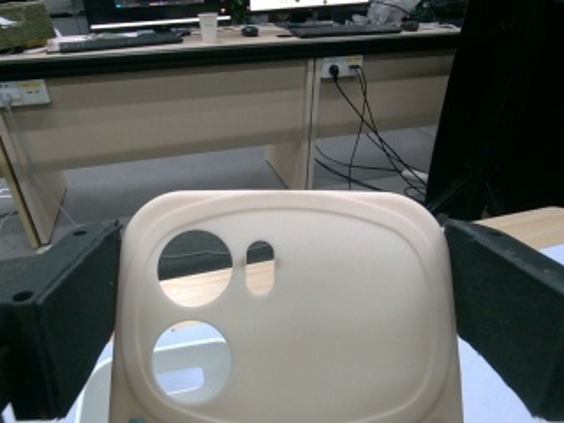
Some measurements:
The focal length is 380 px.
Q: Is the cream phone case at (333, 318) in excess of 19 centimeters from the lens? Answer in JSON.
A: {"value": false}
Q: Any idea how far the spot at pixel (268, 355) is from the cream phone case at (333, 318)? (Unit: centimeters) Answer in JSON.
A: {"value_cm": 1.8}
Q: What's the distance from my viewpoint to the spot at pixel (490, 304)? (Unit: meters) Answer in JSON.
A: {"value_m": 0.083}
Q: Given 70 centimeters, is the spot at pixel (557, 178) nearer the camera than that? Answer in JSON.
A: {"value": false}
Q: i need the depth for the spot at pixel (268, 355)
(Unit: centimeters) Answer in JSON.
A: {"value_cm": 9.1}
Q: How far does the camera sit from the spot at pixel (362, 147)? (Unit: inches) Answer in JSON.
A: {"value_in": 93.5}
